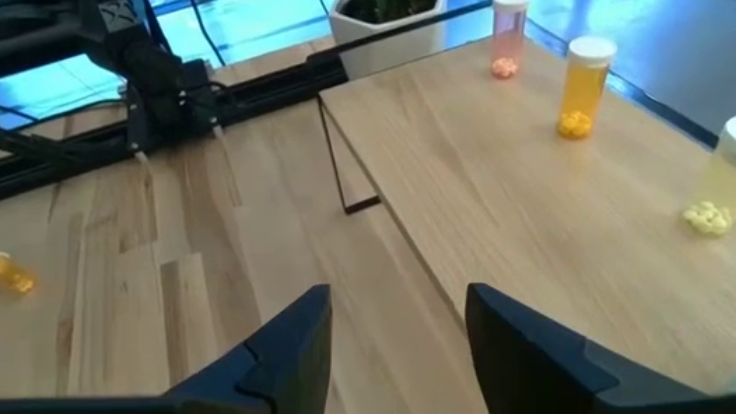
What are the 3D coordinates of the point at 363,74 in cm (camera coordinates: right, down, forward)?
(-0.6, -16.1, 56.0)

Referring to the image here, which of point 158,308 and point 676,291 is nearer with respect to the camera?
point 676,291

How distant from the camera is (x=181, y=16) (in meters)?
3.069

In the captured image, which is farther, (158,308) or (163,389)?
(158,308)

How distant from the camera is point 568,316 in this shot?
220mm

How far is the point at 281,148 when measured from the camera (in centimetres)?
59.3

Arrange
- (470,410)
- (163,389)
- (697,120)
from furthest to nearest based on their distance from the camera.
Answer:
(697,120) > (163,389) > (470,410)

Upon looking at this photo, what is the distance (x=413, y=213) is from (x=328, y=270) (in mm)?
186

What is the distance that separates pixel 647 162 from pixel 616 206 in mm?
47

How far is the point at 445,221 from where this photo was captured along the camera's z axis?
273 millimetres

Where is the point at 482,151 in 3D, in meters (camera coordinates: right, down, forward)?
(0.078, -0.038, 0.314)

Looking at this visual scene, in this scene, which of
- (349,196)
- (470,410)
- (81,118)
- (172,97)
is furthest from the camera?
(81,118)

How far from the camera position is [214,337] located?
0.403 m

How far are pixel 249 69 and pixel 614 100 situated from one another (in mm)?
589

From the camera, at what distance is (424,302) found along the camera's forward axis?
40.5 centimetres

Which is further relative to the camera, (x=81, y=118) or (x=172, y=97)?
(x=81, y=118)

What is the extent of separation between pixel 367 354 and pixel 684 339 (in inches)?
9.18

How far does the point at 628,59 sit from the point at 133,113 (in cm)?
232.7

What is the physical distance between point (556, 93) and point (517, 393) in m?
0.322

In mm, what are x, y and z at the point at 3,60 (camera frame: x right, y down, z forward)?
(-659, -264, 812)

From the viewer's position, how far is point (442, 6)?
515mm

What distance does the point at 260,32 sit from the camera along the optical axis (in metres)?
2.814

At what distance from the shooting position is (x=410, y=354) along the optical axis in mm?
372
